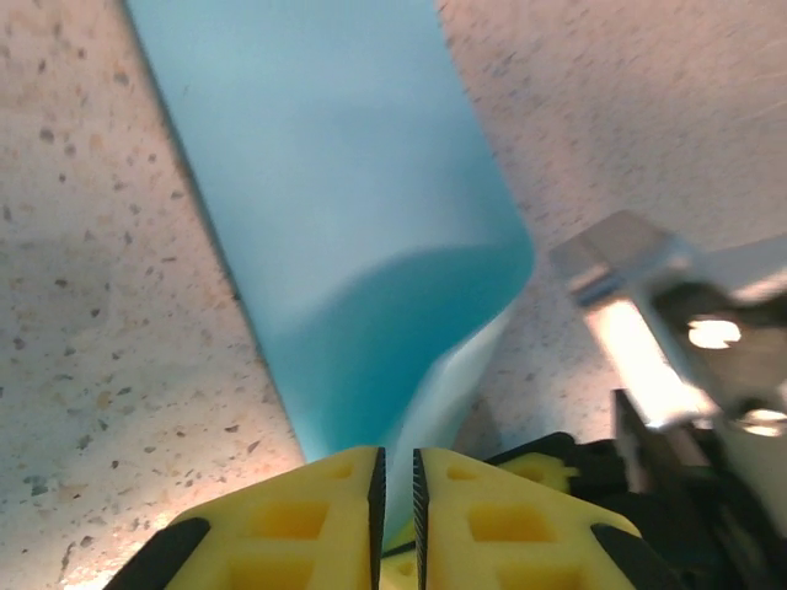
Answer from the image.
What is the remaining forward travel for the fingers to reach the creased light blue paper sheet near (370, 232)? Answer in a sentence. The fingertips would come level with the creased light blue paper sheet near (370, 232) after a forward move of 2.7 in.
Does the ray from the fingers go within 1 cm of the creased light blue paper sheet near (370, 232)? no
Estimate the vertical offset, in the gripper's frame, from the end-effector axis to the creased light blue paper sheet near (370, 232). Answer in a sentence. In the gripper's own frame, the vertical correction needed to align with the creased light blue paper sheet near (370, 232) is 0.9 in up.
